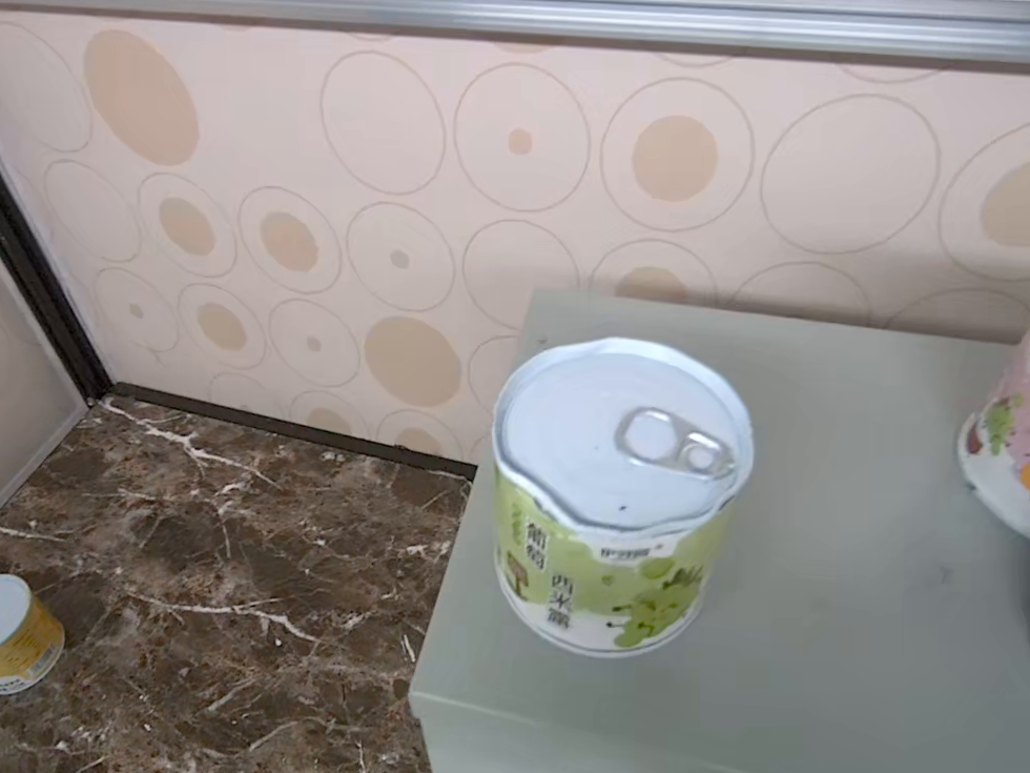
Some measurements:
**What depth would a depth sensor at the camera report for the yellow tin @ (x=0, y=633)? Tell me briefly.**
Somewhere near 58.6cm.

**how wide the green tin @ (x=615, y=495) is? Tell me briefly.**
6.6cm wide.

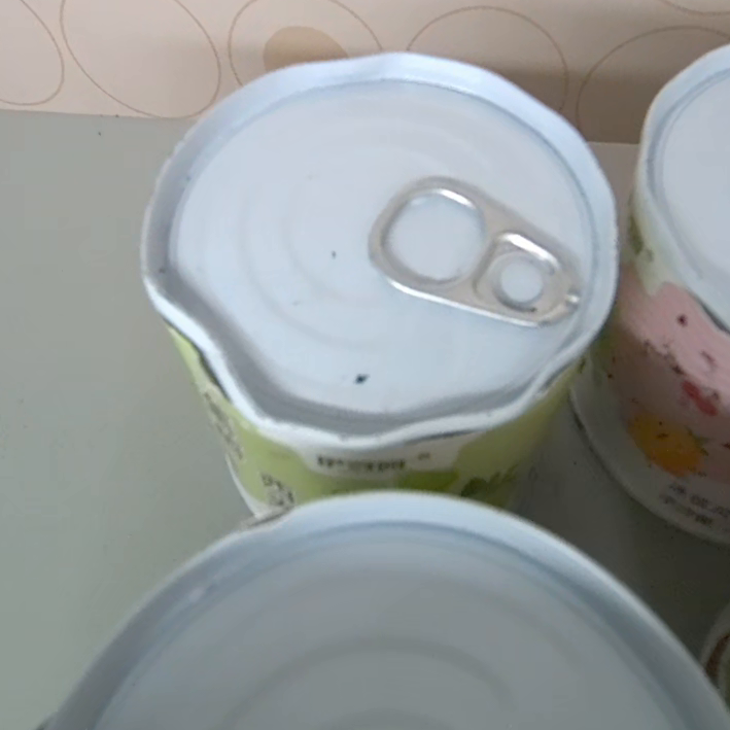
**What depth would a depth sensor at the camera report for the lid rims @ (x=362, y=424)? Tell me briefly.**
Somewhere near 9.2cm.

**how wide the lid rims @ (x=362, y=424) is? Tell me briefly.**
6.9cm wide.

